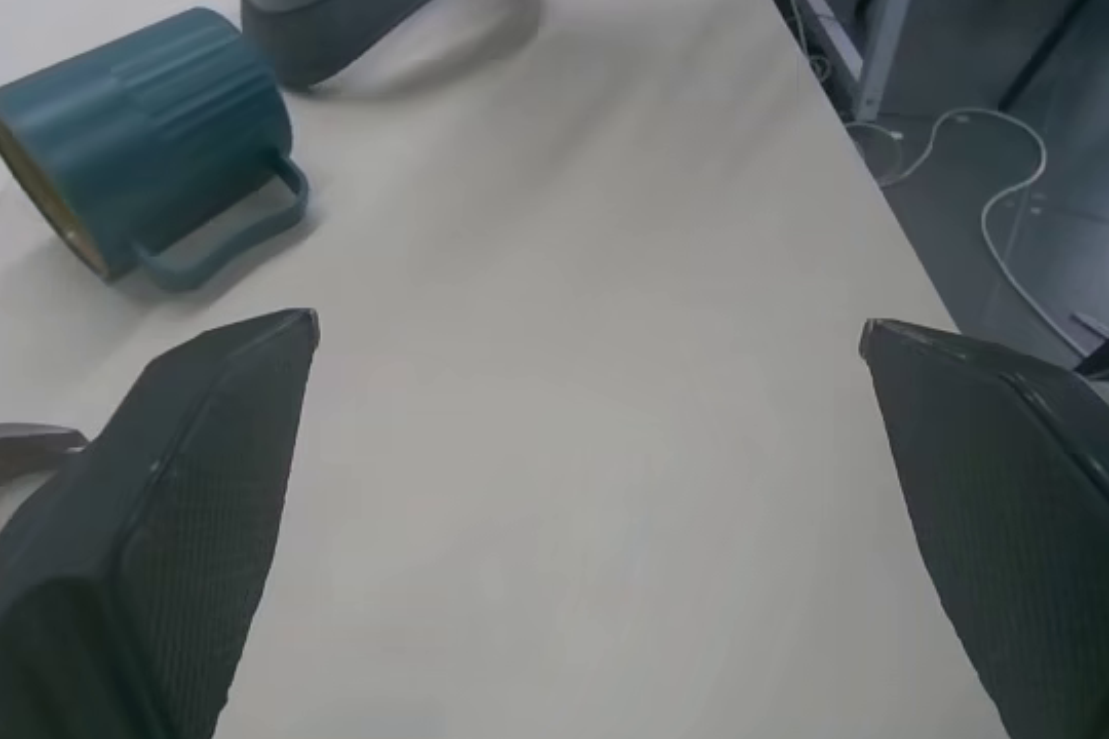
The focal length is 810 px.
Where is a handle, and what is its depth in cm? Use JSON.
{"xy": [171, 278], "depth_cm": 31.7}
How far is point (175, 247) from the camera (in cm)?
33.6
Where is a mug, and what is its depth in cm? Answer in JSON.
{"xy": [134, 140], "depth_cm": 29.2}
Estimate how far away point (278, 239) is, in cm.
35.0
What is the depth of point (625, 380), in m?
0.273
